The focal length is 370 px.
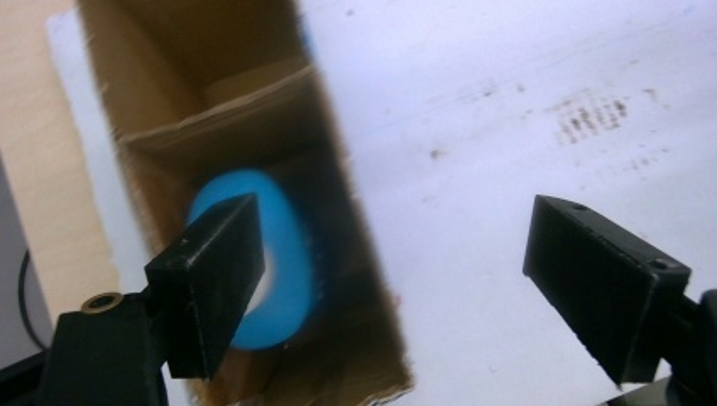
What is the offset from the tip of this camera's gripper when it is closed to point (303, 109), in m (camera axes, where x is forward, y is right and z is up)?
(0.086, -0.040, 0.059)

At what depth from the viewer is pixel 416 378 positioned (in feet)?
1.044

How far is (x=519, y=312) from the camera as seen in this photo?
324 millimetres

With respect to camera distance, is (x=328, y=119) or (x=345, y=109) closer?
(x=328, y=119)

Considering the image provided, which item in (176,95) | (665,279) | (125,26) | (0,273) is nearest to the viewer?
(665,279)

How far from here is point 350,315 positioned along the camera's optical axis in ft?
1.034

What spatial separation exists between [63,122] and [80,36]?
0.276 ft

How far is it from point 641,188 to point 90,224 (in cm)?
51.6

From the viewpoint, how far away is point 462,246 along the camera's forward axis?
0.328m

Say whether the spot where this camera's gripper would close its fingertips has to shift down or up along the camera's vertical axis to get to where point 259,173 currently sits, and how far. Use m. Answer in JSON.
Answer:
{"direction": "up", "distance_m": 0.022}

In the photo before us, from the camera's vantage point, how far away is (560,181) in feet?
1.093

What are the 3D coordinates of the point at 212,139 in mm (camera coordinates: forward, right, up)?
(194, -78, 34)

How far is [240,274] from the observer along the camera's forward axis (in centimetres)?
9.1

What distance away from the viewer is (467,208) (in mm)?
330

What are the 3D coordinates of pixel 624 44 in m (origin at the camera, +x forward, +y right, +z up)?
(0.345, 0.252, 0.150)

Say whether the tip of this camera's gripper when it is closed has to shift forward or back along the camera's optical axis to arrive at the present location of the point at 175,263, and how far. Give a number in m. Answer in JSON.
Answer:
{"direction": "back", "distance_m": 0.046}

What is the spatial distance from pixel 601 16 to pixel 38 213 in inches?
22.49

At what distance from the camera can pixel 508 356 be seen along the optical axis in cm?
32.1

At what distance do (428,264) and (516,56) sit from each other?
0.211m

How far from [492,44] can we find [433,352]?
0.941 feet

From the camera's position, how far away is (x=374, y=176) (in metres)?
0.332

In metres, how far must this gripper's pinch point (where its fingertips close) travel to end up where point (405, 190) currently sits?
0.221

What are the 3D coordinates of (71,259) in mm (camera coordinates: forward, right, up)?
(346, -273, -54)

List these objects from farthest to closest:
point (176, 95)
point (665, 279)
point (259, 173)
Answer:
point (176, 95)
point (259, 173)
point (665, 279)

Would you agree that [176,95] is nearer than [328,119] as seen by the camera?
No

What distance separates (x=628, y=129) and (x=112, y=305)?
410 mm
